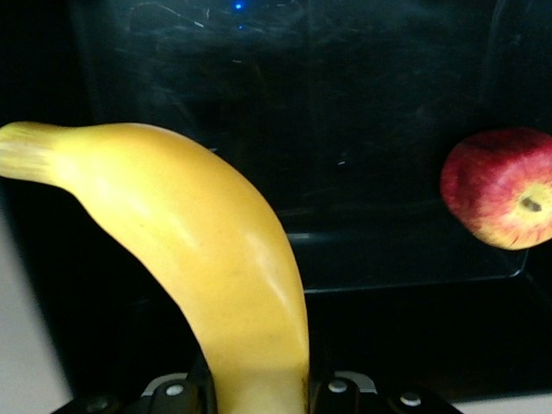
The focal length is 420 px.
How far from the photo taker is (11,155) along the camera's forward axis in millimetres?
125

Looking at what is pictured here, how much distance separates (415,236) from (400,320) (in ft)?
0.20

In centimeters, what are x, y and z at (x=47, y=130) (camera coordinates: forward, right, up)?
(12.5, -6.7, 2.3)

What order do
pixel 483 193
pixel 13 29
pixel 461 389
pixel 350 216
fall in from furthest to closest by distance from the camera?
pixel 350 216 > pixel 461 389 > pixel 483 193 > pixel 13 29

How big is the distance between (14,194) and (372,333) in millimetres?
229

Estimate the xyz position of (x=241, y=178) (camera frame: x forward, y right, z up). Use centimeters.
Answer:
(12.5, -1.0, 0.9)

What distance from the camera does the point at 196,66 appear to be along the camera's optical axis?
0.24 metres

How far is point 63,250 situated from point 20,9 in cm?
11.3

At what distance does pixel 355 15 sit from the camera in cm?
23.3

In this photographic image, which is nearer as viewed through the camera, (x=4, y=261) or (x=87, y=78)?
(x=87, y=78)

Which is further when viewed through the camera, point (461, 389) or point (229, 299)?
point (461, 389)

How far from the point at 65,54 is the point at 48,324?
0.450ft

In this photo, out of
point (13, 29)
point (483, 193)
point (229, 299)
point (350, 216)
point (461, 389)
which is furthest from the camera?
point (350, 216)

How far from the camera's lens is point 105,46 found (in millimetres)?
234

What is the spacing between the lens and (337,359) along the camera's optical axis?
27.5 centimetres

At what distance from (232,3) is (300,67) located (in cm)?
5.1

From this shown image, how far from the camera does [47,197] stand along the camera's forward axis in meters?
0.20

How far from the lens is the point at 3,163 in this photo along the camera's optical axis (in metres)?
0.13

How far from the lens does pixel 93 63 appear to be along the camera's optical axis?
0.24 m

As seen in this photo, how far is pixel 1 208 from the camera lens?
175mm

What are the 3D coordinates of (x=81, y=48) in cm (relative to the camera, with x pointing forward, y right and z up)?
(23.3, -10.7, 8.8)

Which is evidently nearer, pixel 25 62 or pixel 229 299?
pixel 229 299

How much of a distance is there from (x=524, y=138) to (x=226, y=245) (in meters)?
0.20
